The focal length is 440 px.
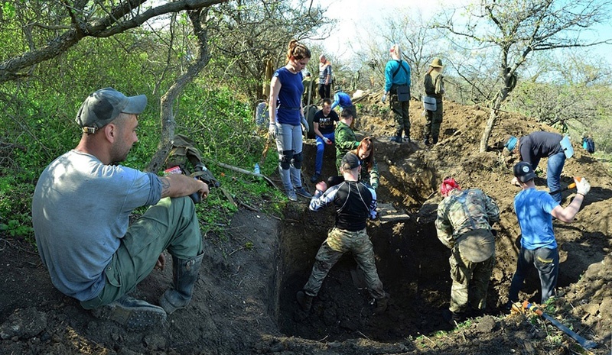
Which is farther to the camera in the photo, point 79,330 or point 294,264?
point 294,264

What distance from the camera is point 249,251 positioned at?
518 cm

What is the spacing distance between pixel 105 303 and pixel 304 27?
601cm

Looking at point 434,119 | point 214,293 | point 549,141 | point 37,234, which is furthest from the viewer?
point 434,119

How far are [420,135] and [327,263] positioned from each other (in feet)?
22.5

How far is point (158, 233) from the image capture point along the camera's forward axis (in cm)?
294

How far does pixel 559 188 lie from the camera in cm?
709

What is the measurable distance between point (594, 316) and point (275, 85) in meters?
4.33

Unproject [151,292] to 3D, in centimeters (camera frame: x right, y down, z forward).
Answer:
(-122, 90, 343)

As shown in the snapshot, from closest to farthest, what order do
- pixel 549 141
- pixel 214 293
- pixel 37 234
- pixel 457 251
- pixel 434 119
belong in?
pixel 37 234
pixel 214 293
pixel 457 251
pixel 549 141
pixel 434 119

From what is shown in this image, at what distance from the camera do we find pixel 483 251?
16.8 ft

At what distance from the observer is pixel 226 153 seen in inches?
268

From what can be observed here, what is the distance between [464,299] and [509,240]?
1.73 metres

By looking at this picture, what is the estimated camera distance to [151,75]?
766cm

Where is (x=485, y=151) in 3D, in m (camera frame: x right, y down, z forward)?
(3.90, -0.57, 9.48)

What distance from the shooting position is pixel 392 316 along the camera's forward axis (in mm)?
6336

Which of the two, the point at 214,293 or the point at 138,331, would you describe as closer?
the point at 138,331

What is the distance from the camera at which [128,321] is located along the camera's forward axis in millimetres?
3008

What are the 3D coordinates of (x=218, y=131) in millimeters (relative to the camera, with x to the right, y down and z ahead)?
(-1405, -736, 6984)

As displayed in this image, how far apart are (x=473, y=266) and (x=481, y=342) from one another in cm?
148

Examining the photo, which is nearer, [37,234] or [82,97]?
[37,234]

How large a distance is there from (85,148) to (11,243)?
4.41 feet

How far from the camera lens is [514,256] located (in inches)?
255
